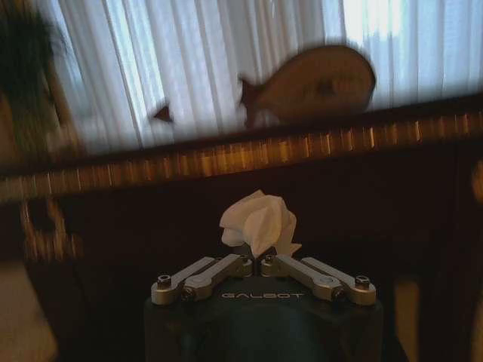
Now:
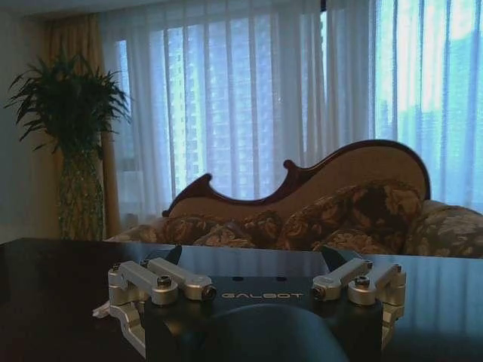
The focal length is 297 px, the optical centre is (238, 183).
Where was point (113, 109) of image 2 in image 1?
[52, 45]
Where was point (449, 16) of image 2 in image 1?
out of view
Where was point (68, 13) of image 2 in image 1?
out of view
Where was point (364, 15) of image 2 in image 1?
out of view
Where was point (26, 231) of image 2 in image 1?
out of view
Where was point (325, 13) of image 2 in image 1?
out of view
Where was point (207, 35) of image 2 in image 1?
out of view
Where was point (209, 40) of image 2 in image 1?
out of view
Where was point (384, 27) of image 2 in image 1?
out of view
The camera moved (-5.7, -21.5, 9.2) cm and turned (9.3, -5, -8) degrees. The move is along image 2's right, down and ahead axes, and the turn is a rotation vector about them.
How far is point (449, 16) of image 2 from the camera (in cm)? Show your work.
Match in image 1: out of view, so can't triangulate
Estimated depth ~ 214.3 cm
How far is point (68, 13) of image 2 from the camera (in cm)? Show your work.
Match in image 1: out of view, so can't triangulate
Estimated depth ~ 256.7 cm
